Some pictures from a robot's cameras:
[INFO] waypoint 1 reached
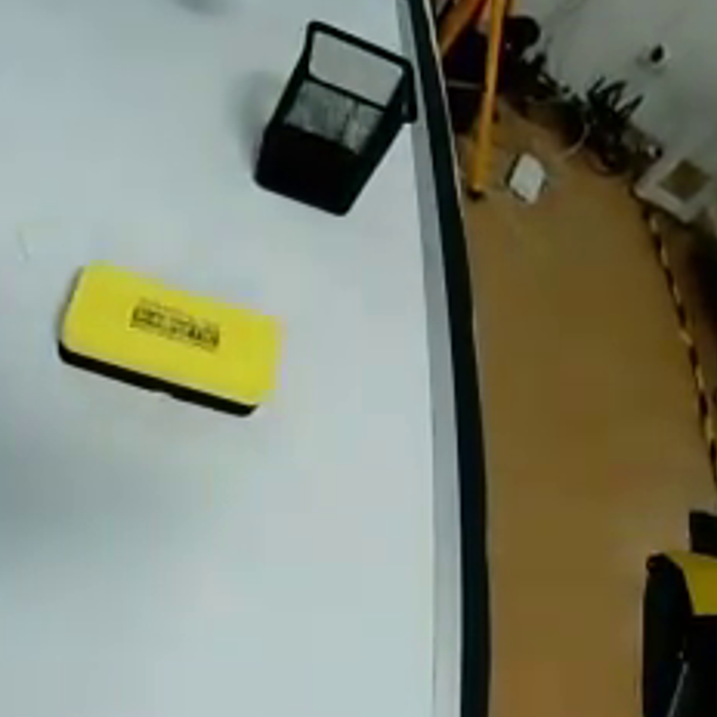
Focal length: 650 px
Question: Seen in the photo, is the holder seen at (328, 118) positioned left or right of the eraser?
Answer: Right

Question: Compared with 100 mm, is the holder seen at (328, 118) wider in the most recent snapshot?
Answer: No

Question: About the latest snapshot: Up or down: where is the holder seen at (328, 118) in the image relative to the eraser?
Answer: Up

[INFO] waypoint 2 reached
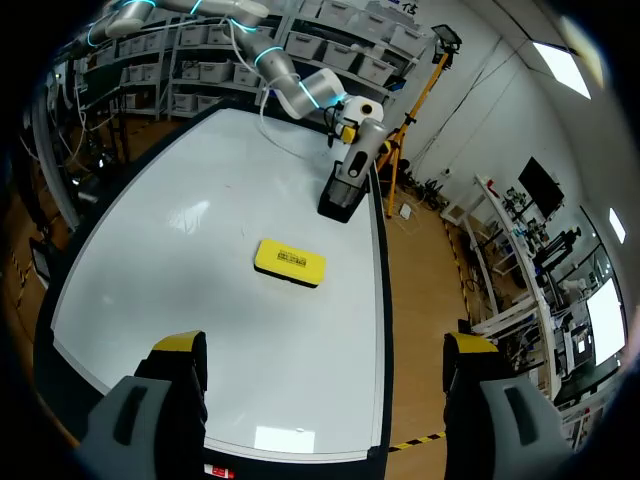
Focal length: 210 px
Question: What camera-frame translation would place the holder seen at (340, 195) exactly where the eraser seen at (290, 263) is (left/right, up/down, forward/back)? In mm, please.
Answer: 85 mm to the left, 126 mm down and 72 mm back

